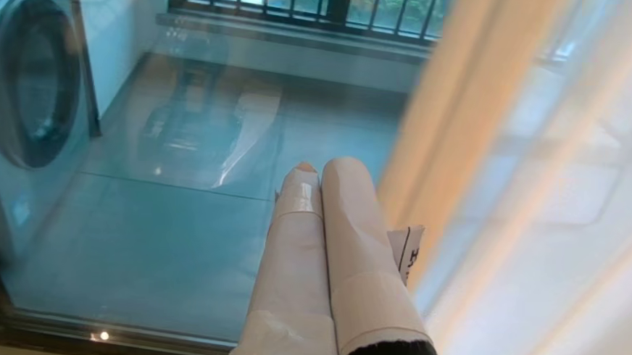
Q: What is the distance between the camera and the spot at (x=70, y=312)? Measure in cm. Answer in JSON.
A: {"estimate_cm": 105.6}
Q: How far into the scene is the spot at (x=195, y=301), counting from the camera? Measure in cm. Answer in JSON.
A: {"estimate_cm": 99.9}
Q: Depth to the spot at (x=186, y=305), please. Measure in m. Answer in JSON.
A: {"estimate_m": 1.009}
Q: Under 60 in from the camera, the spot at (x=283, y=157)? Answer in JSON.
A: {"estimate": true}
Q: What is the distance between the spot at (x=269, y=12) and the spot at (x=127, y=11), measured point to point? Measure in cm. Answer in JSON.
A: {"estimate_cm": 18.2}
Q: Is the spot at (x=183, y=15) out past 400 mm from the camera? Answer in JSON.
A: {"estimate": true}
